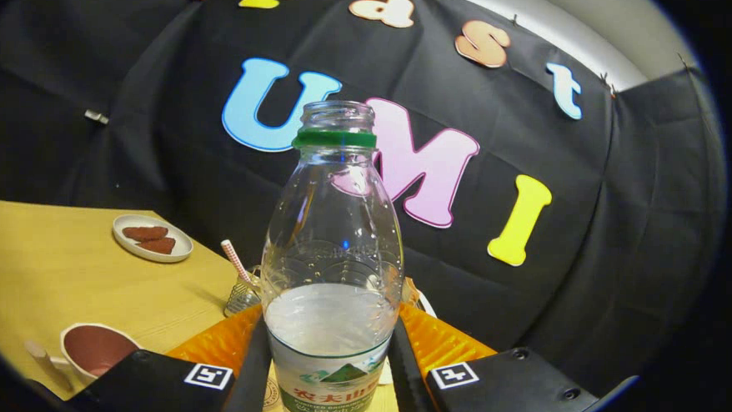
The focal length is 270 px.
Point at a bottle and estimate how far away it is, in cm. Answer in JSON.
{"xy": [331, 265], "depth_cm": 9.3}
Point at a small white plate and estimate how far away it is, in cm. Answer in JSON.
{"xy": [131, 219], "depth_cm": 56.5}
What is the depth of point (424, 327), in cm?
10.6
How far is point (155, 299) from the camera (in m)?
0.36
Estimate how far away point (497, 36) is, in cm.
72.5
